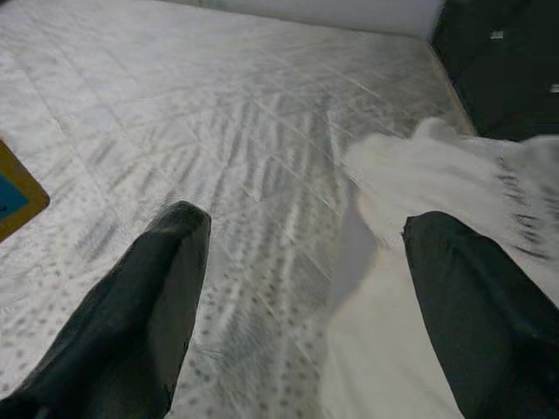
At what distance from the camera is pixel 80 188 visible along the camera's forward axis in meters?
0.560

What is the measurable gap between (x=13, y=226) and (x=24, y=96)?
668 millimetres

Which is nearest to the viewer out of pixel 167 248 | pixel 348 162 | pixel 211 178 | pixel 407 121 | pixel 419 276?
pixel 167 248

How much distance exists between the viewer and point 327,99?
83.2 centimetres

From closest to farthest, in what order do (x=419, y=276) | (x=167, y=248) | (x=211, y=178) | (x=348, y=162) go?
(x=167, y=248)
(x=419, y=276)
(x=348, y=162)
(x=211, y=178)

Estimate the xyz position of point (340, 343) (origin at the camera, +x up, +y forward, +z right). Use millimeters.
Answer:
(-125, 323, 55)

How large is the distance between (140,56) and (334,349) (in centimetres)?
87.2

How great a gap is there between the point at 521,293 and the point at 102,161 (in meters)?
0.653

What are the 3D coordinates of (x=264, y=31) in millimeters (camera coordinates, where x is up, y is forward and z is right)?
(536, 1087, -47)

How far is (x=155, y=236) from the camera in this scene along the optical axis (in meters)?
0.075

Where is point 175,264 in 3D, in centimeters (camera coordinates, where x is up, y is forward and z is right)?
(-1.1, 7.1, -2.1)

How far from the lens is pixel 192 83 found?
2.712 ft

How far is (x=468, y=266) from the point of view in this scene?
72 mm

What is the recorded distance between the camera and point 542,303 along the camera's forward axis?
6.2 cm

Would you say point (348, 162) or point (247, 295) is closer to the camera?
point (247, 295)

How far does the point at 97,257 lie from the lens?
0.476m

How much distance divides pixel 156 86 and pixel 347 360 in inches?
28.37

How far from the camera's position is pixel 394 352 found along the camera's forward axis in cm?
28.9

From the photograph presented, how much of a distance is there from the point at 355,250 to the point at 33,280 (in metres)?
0.397

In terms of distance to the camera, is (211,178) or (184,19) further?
(184,19)

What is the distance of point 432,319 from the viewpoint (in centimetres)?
8.8

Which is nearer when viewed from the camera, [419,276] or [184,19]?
[419,276]

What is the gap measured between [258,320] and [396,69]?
0.823 meters
